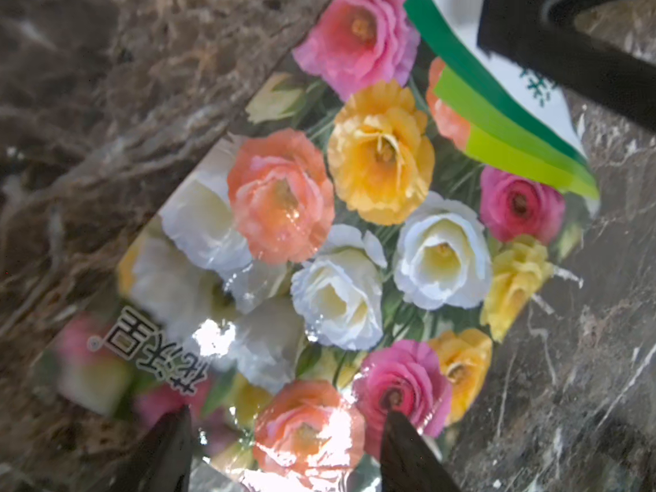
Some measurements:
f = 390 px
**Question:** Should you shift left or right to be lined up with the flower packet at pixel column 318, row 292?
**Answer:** right

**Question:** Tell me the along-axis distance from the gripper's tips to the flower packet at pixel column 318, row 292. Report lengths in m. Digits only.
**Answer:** 0.025

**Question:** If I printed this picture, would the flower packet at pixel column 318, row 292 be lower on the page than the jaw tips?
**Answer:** no

